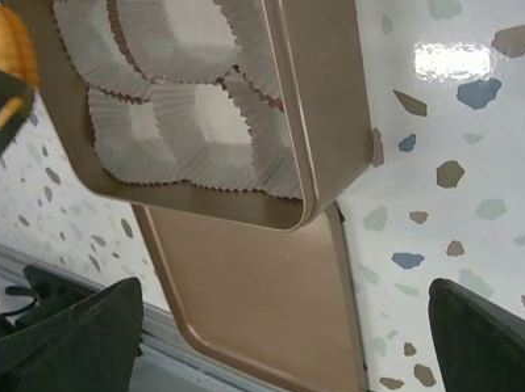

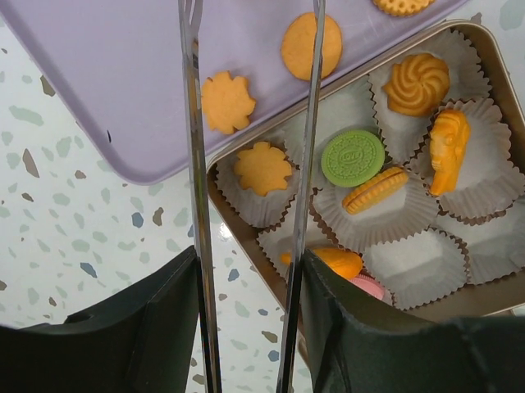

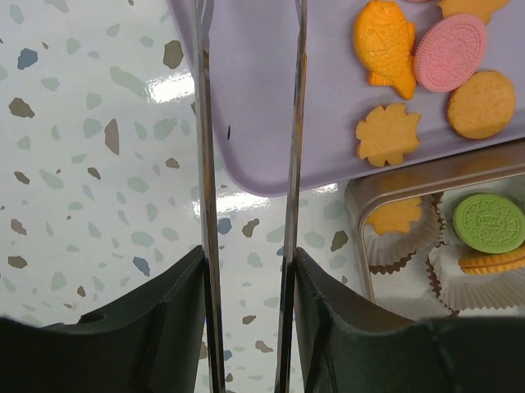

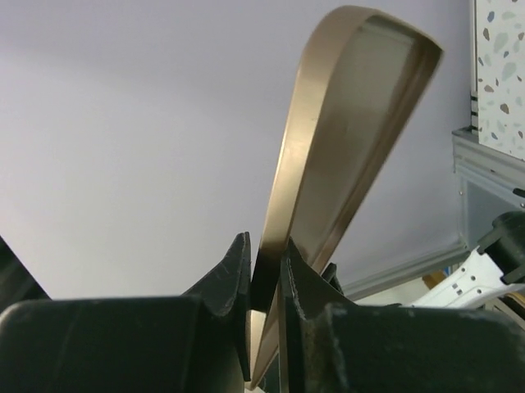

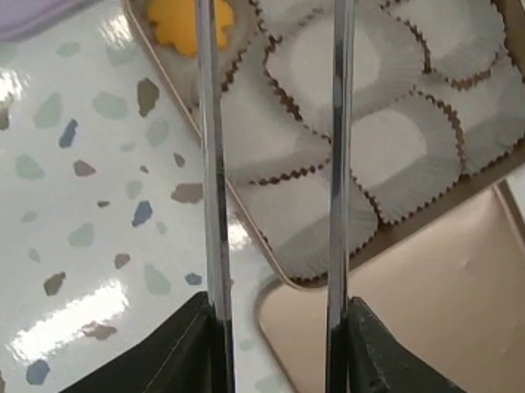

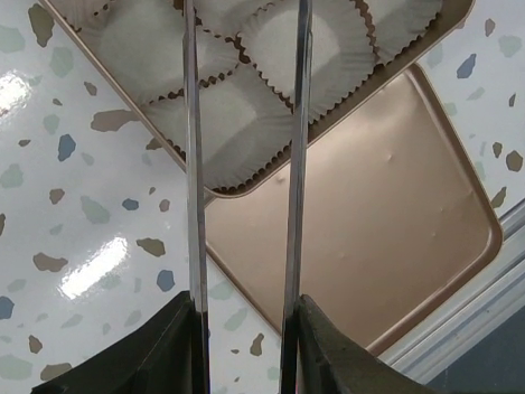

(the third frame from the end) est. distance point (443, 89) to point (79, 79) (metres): 0.643
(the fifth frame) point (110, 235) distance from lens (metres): 0.332
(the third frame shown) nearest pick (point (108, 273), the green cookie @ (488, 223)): green cookie @ (488, 223)
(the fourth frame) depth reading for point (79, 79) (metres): 0.508
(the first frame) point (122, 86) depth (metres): 0.317
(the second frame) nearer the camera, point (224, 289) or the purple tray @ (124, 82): purple tray @ (124, 82)
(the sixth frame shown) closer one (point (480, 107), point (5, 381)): point (5, 381)
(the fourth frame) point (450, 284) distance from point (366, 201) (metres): 0.263
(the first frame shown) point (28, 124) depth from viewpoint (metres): 0.475
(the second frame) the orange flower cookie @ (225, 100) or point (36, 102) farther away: point (36, 102)
